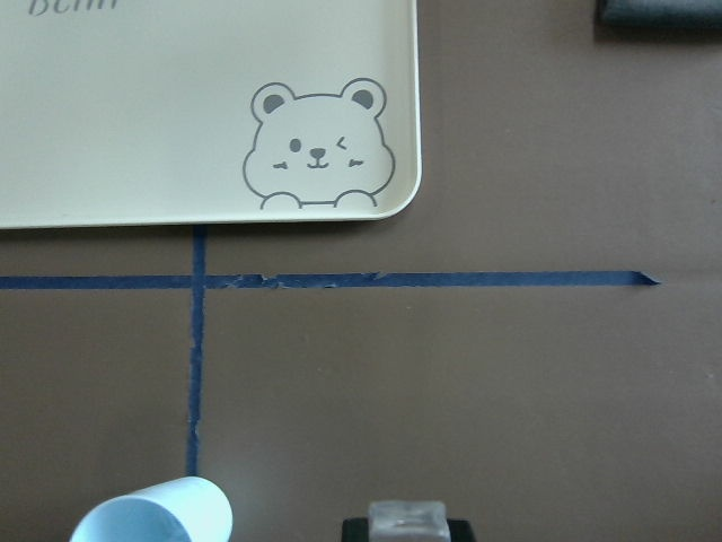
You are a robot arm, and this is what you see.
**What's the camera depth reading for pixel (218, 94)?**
398 mm

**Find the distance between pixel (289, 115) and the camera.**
390 mm

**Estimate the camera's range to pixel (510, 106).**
375 mm

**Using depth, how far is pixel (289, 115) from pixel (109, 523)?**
293 mm

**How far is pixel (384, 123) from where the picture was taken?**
382 mm

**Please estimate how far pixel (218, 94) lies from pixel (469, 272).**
232 mm

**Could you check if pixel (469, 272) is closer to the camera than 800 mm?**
yes

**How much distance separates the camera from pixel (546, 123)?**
371 mm

